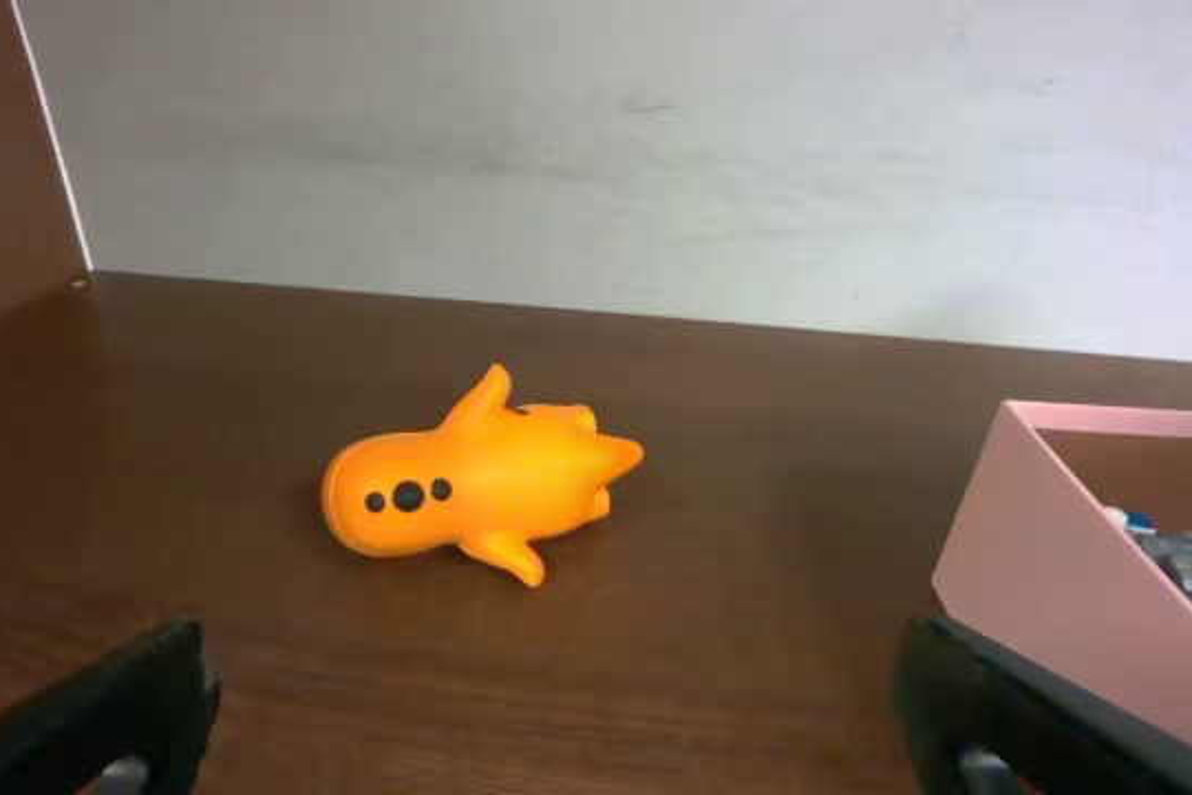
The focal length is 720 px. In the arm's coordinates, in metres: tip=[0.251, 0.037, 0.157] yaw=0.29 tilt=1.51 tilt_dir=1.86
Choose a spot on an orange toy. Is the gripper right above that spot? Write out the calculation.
Orange toy: pixel (486, 484)
Spot straight below the gripper: below the picture
Error right in the picture ~ -0.031 m
Error up in the picture ~ 0.201 m
Picture right, in the arm's axes = (cos(yaw), sin(yaw)) = (cos(0.29), sin(0.29)) = (0.958, 0.286)
Picture up, in the arm's axes = (-sin(yaw), cos(yaw)) = (-0.286, 0.958)
Move = error right * picture right + error up * picture up = -0.031 * (0.958, 0.286) + 0.201 * (-0.286, 0.958) = (-0.087, 0.184) m
Goal = tip + move = (0.251, 0.037) + (-0.087, 0.184) = (0.164, 0.221) m
Length of the move = sqrt((-0.087)**2 + 0.184**2) = 0.204 m
Lined up (within 0.02 m)? 0.204 >= 0.02, so no
